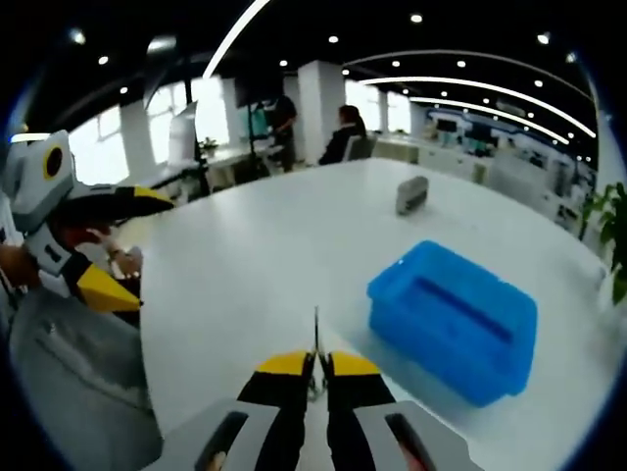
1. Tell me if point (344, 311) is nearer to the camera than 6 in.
No
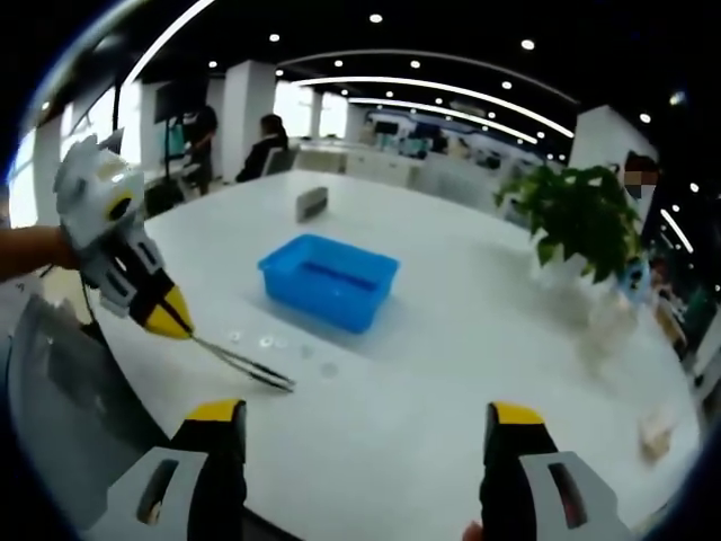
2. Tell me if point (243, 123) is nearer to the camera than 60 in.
No
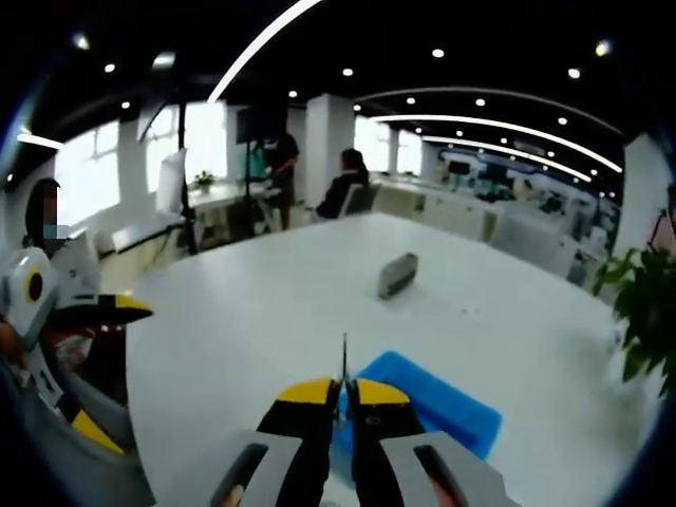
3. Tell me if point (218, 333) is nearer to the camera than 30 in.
Yes
